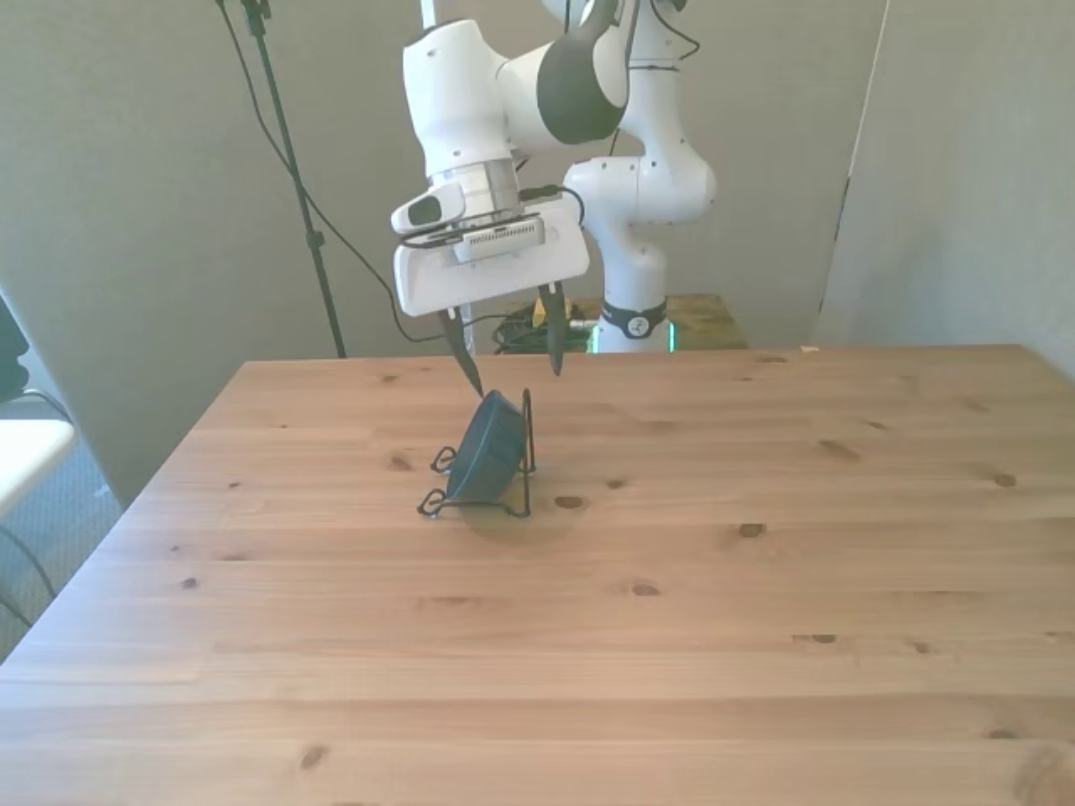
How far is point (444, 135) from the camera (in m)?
0.60
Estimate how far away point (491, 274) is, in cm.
65.5
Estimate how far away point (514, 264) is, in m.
0.66
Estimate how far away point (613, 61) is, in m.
0.60
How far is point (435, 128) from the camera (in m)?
0.60
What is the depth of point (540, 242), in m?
0.67
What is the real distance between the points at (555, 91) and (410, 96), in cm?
13.3
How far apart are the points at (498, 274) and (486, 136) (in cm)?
12.8
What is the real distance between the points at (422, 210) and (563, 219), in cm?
14.4
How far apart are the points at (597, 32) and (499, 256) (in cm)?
22.0
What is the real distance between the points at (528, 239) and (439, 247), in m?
0.09
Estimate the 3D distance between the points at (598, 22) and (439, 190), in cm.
21.6
